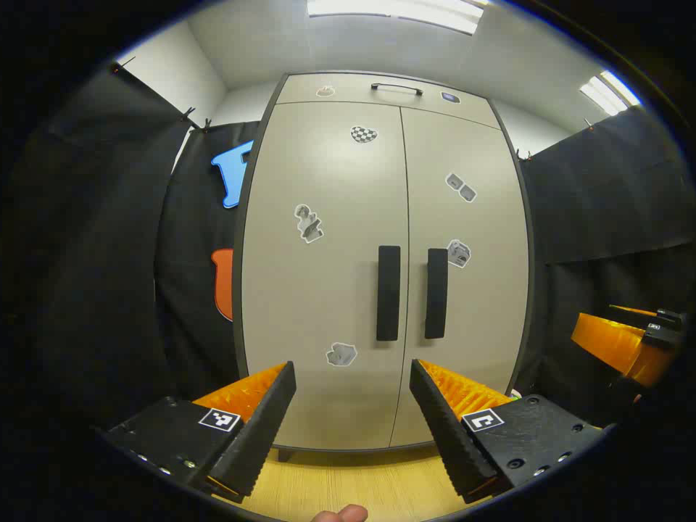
Prompt: Would you say pixel column 183, row 183 is behind the cabinet doors located at column 333, row 217, depth-wise, from the camera's view? Reply YES or NO.
Response: YES.

Prompt: Is pixel column 485, row 283 more distant from the camera than 0.6 m? Reply YES or NO.
Response: NO.

Prompt: More than 0.81 m between the camera and pixel column 333, row 247? Reply YES or NO.
Response: NO.

Prompt: How much distance separates the camera from pixel column 482, row 282? Give it in m.
Response: Roughly 0.328 m.

Prompt: How far is pixel column 384, row 93 from where the picture was taken? Give it in m.
Response: Roughly 0.353 m.

